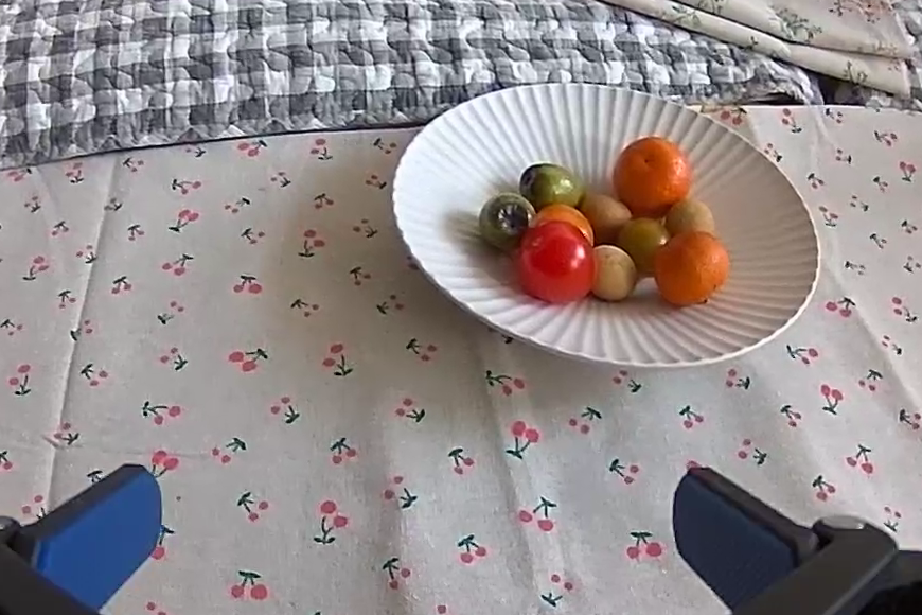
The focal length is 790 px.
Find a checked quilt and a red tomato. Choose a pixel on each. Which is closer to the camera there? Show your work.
Checked quilt: at (214, 21), depth ≈ 47.9 cm
Red tomato: at (555, 262), depth ≈ 34.7 cm
Compare the depths: 34.7 < 47.9
Closer to the camera: red tomato
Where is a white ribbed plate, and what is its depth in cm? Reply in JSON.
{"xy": [777, 253], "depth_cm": 36.9}
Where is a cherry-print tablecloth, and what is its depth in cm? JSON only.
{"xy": [320, 423], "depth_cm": 33.5}
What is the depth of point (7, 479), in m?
0.306
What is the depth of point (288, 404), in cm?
34.2
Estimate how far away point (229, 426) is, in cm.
33.4
